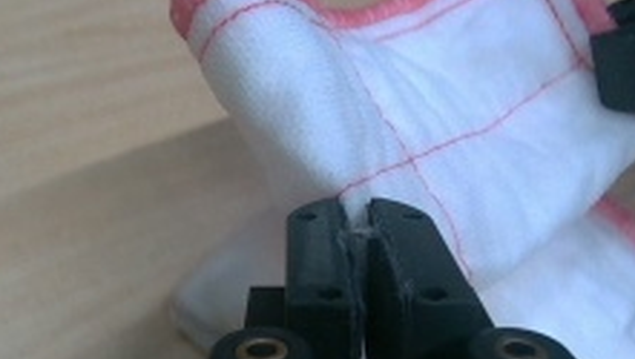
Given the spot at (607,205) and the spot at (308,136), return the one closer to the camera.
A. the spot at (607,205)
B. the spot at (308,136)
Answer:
B
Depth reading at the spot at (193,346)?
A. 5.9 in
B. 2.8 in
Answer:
A
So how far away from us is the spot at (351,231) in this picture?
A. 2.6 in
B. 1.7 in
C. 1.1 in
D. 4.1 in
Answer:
D
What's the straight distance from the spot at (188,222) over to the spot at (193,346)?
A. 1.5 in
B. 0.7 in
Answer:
A
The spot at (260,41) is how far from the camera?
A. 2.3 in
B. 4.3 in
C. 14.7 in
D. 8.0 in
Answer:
B
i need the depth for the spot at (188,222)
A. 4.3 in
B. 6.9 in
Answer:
B
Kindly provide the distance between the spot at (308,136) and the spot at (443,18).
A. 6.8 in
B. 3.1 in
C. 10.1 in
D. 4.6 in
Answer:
B
